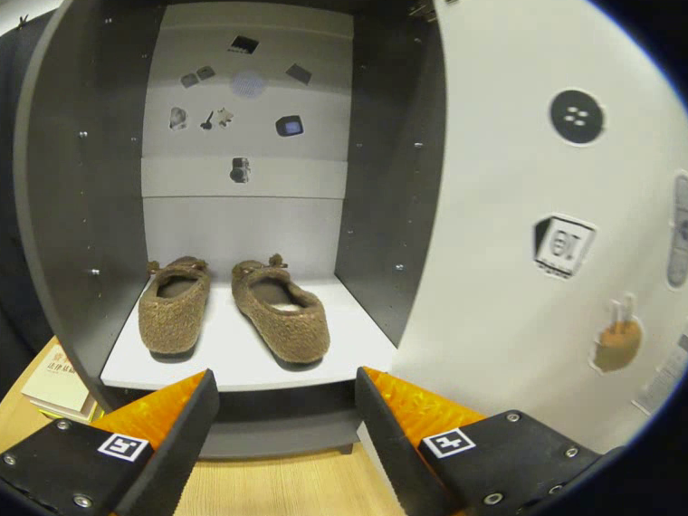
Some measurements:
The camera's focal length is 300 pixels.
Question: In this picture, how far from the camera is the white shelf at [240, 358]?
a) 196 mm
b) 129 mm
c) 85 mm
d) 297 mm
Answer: d) 297 mm

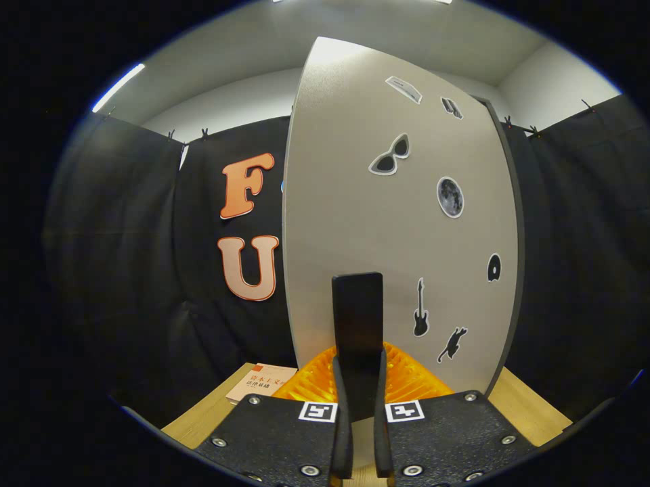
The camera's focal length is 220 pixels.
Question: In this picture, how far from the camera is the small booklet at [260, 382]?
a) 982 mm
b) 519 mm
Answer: b) 519 mm

